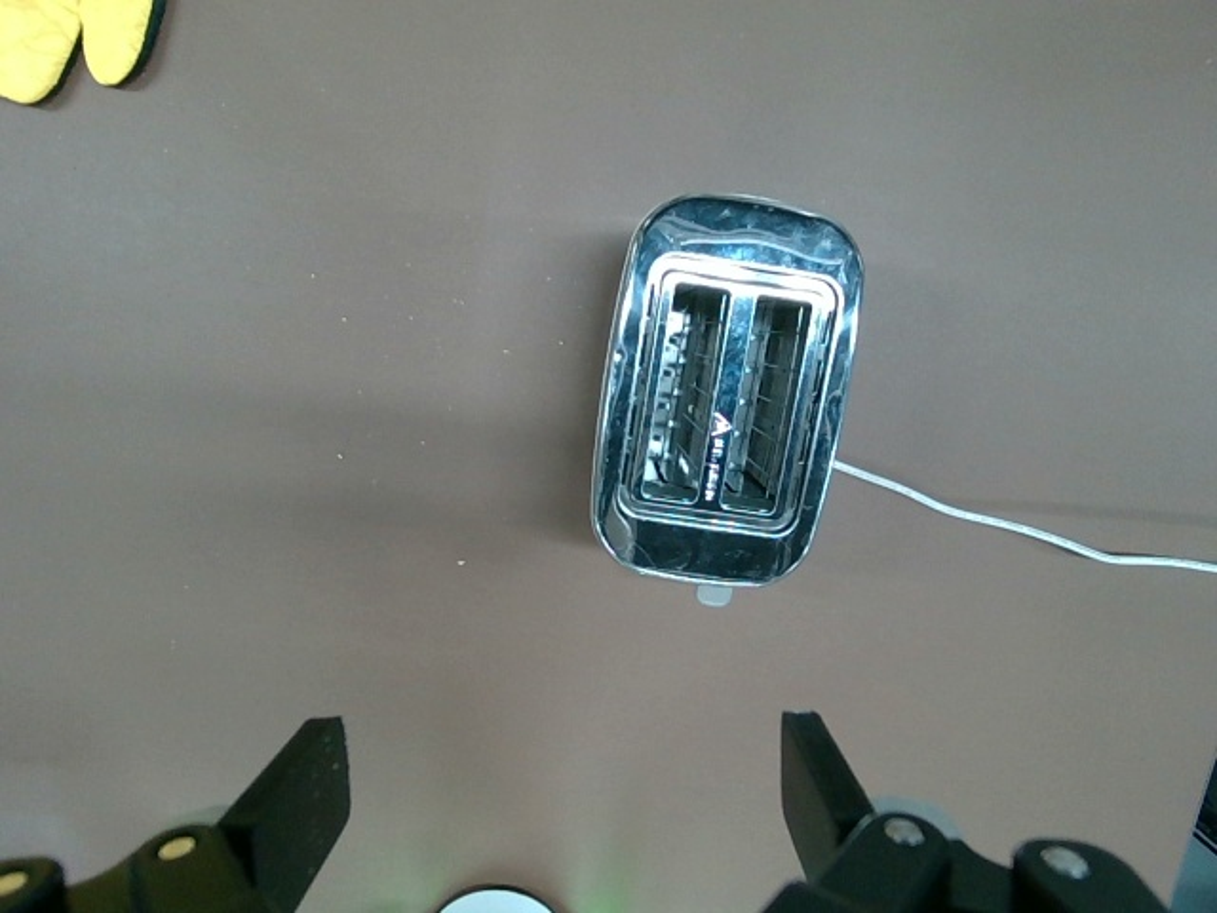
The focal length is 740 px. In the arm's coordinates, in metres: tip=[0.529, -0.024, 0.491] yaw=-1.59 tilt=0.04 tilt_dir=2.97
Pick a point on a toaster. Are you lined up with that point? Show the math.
Toaster: at (729, 409)
Where the gripper would land: (594, 477)
Offset right in the image ≈ 0.084 m
Offset up in the image ≈ 0.043 m
Image right, in the arm's axes = (cos(yaw), sin(yaw)) = (cos(-1.59), sin(-1.59)) = (-0.019, -1.000)
Image up, in the arm's axes = (-sin(yaw), cos(yaw)) = (1.000, -0.019)
Move = offset right * image right + offset up * image up = 0.084 * (-0.019, -1.000) + 0.043 * (1.000, -0.019) = (0.041, -0.085) m
New position = tip + move = (0.529, -0.024) + (0.041, -0.085) = (0.570, -0.109) m
Distance to move = sqrt(0.041^2 + (-0.085)^2) = 0.094 m
Lined up (within 0.02 m)? 0.094 >= 0.02, so no
